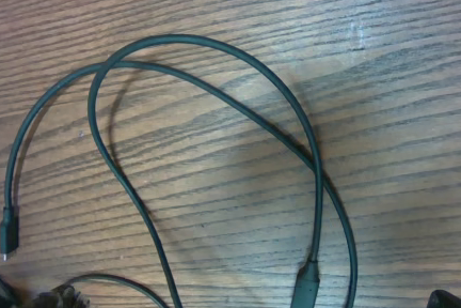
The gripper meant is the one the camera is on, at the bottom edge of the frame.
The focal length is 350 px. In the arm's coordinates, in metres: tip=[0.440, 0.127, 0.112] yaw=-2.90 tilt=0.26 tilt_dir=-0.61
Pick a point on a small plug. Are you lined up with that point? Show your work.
Small plug: pixel (307, 276)
Spot straight below the gripper: (293, 193)
Error right in the image: about 0.011 m
Error up in the image: about -0.051 m
Image right, in the arm's axes = (cos(yaw), sin(yaw)) = (cos(-2.90), sin(-2.90)) = (-0.971, -0.239)
Image up, in the arm's axes = (-sin(yaw), cos(yaw)) = (0.239, -0.971)
Move = error right * image right + error up * image up = 0.011 * (-0.971, -0.239) + (-0.051) * (0.239, -0.971) = (-0.023, 0.047) m
New position = tip + move = (0.440, 0.127) + (-0.023, 0.047) = (0.417, 0.174) m
Distance to move = sqrt((-0.023)^2 + 0.047^2) = 0.052 m
Lined up (within 0.02 m)? 0.052 >= 0.02, so no
